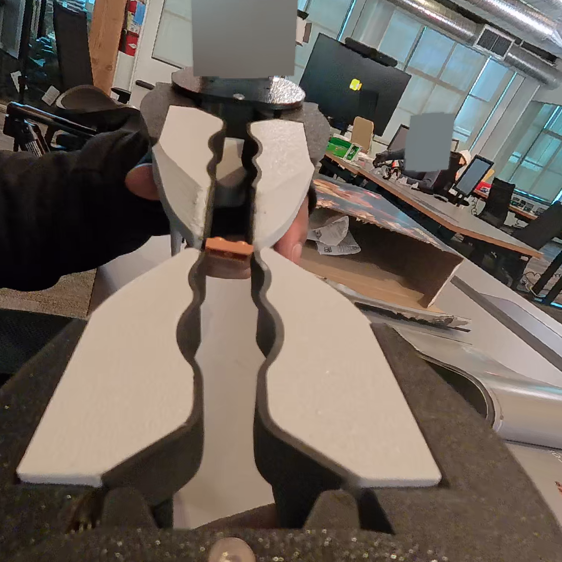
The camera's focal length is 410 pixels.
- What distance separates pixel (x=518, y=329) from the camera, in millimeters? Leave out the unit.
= 650
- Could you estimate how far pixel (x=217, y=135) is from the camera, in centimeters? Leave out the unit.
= 18.2
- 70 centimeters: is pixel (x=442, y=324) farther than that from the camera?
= no
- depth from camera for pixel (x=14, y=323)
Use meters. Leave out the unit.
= 0.388
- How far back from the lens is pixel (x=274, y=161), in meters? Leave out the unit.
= 0.172
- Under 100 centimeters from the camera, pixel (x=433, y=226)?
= no
